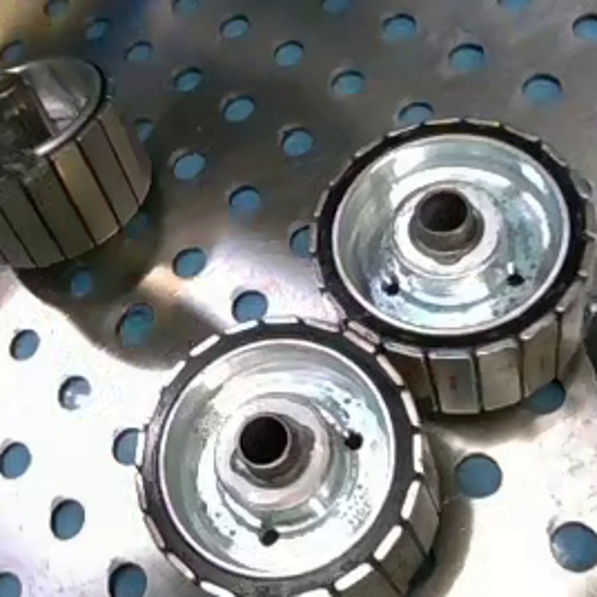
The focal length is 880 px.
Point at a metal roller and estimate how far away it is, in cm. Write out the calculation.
Position in the image: (453, 241)
Edge pixels: (368, 148), (569, 362)
Span in the image = sqrt((569 - 368)^2 + (362 - 148)^2) = 294 px
Real span: about 4.2 cm
Depth = focal length * real span / span in the image = 880 * 4.2 / 294 = 12.6 cm
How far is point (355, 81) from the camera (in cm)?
16.6
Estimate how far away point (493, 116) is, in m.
0.151
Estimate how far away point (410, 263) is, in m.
0.123
